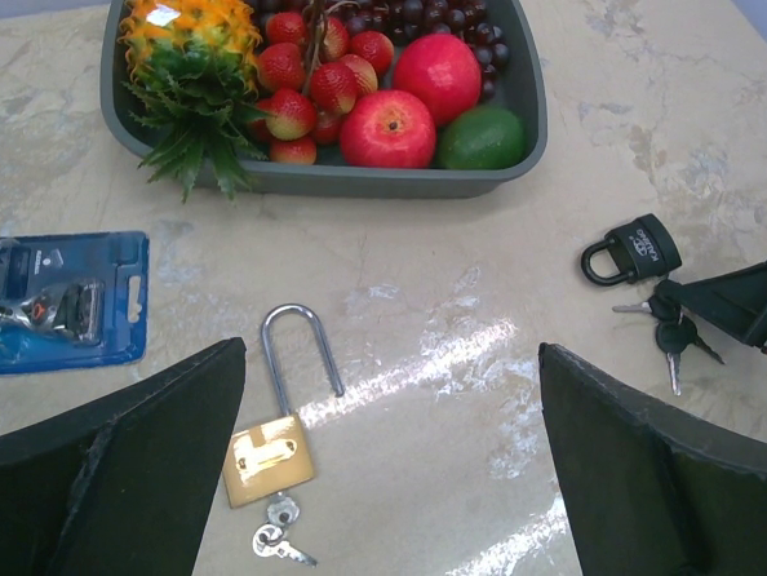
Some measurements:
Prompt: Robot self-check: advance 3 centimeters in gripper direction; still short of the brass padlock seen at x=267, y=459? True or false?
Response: true

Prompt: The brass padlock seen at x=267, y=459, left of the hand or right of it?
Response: left

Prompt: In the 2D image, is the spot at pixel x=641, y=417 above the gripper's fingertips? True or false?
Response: false

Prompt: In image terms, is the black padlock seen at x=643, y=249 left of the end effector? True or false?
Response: false

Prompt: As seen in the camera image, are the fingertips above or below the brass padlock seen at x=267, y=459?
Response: above

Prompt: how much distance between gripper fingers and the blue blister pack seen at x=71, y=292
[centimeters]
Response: 31 centimeters

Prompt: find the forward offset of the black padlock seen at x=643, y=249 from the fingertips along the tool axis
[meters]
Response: 0.23 meters

